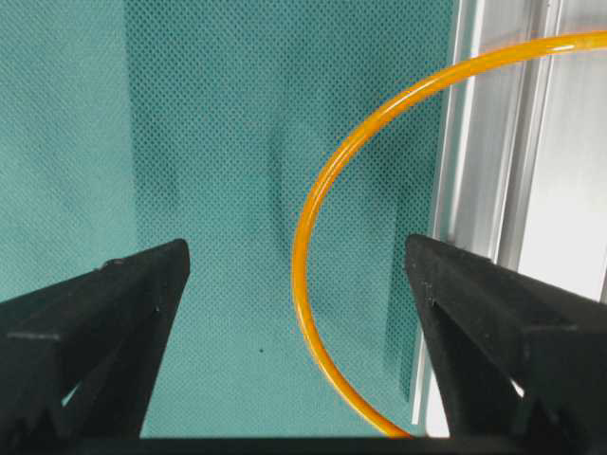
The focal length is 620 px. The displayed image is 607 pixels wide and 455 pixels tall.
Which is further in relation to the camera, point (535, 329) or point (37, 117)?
point (37, 117)

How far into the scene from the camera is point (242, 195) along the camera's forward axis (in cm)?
18.9

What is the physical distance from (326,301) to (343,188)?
39 mm

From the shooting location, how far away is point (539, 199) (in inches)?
6.19

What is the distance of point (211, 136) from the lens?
183 millimetres

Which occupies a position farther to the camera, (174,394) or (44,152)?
(174,394)

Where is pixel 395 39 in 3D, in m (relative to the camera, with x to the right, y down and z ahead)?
(0.027, -0.055, 0.172)

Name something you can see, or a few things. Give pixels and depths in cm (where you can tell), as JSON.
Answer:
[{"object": "aluminium rail", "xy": [502, 142], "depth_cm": 15.3}, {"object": "rubber", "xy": [318, 189]}]

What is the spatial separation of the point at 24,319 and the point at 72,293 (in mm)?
15

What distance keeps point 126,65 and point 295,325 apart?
96mm

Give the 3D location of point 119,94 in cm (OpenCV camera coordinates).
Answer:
(-5.3, -4.2, 18.0)

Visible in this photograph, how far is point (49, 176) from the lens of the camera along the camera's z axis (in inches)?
7.46

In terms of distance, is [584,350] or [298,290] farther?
[298,290]

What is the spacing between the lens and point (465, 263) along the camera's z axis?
0.411 ft

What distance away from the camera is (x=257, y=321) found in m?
0.204

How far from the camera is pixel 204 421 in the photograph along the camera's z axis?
21.9 centimetres

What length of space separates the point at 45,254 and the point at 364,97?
0.113 metres

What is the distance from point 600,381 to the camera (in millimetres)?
77
